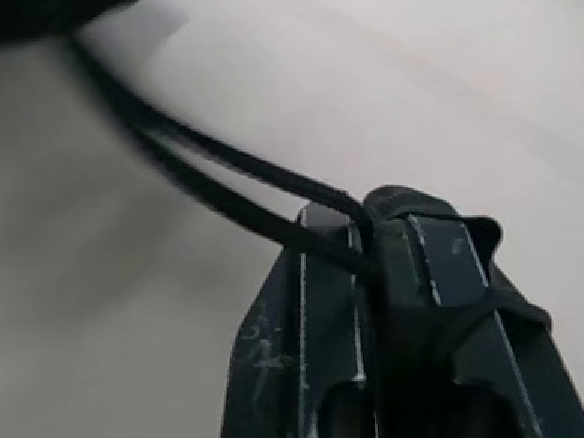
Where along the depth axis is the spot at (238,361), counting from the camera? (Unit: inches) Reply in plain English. From the viewpoint of this photo, the spot at (238,361) is 2.5 inches away.
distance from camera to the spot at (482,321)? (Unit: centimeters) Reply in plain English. The z-distance from the camera to the spot at (482,321) is 6.4 centimeters.
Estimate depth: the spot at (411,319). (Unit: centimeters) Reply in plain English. The camera sees the spot at (411,319) at a depth of 6.3 centimeters.
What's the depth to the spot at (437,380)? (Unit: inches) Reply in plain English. The distance between the lens and the spot at (437,380) is 2.5 inches.
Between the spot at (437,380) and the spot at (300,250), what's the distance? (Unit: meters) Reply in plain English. distance from the spot at (437,380) to the spot at (300,250) is roughly 0.021 meters
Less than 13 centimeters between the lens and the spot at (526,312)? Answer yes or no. Yes.
